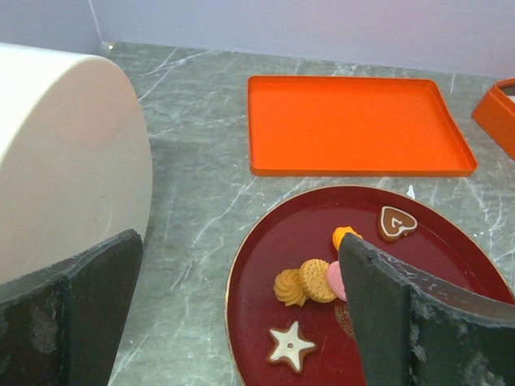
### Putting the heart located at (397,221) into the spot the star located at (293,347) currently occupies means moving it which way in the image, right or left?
Left

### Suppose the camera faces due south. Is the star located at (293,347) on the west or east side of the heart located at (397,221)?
East

